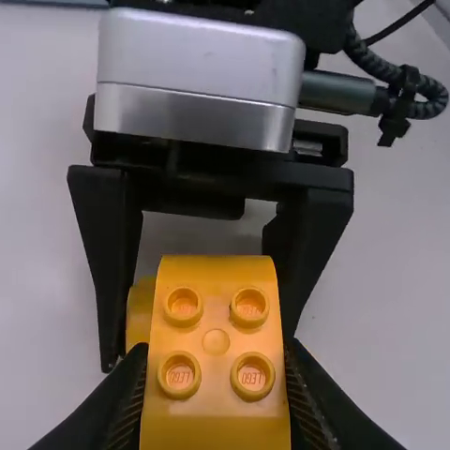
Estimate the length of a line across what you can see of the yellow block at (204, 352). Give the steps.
Physical span ≈ 3.1 cm
Edges: (148, 352), (283, 352)
Apparent span = 283 − 148 = 135 px
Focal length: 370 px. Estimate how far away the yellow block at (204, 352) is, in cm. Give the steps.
Distance = focal length × physical span / apparent span = 370 × 3.1 / 135 = 8.5 cm
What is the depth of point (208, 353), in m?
0.085
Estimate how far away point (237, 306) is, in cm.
9.1
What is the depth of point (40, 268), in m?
0.186
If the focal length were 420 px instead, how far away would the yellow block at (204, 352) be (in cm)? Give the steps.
Distance = focal length × physical span / apparent span = 420 × 3.1 / 135 = 9.6 cm
